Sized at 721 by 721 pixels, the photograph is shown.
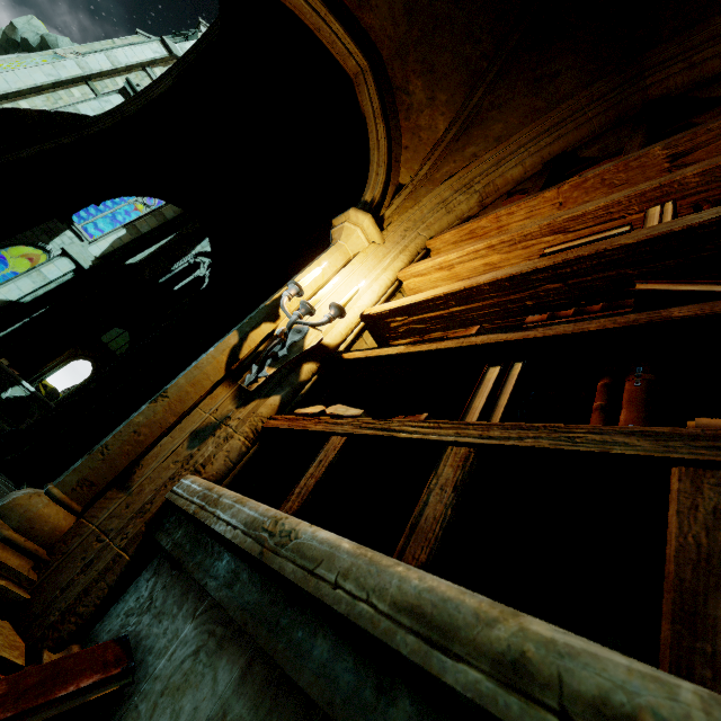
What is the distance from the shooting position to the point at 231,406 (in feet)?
6.98

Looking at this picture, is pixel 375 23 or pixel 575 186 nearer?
pixel 575 186

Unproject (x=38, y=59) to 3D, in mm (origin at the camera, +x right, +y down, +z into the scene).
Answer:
(-15808, -14812, 17719)

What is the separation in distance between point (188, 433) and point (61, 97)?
81.6ft

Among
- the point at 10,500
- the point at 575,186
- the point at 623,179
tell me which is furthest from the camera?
the point at 575,186

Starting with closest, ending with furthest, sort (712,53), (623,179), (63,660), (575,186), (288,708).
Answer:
(288,708) → (63,660) → (623,179) → (575,186) → (712,53)

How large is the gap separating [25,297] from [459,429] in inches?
613

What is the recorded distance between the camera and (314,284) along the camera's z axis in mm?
2822

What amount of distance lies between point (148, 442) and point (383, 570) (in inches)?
66.0

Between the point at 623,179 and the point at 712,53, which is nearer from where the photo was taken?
the point at 623,179

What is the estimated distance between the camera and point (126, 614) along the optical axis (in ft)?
4.74

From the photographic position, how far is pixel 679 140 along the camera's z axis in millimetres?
2021

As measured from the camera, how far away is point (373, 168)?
3613 mm

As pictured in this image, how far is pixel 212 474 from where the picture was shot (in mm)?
1873

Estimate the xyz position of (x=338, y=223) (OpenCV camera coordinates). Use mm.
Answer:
(-199, -1238, 3262)

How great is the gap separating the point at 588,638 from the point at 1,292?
16.0 m

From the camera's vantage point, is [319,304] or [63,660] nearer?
[63,660]

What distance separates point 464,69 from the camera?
3.87 m

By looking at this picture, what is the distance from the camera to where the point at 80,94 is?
18328 millimetres

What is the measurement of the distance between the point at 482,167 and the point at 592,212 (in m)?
1.94

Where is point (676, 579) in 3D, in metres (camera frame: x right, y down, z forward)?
(0.55, 0.38, 0.63)

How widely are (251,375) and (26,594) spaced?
1312mm

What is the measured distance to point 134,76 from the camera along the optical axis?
65.9 ft
